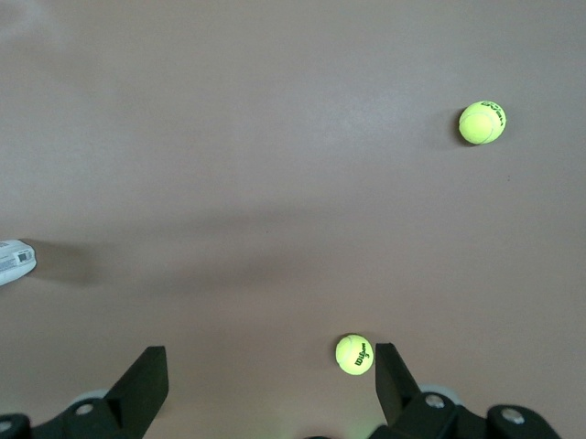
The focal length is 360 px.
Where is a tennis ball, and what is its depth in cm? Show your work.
Location: (482, 121)
Edges: (473, 104), (492, 141)
Size in pixels = √((492 − 473)² + (141 − 104)²) = 42 px
Real size ≈ 6.5 cm
Distance from the camera = focal length × real size / size in pixels = 360 × 6.5 / 42 = 55.7 cm
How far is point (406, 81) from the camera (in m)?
0.587
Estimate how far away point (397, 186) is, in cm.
62.0
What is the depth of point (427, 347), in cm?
67.4
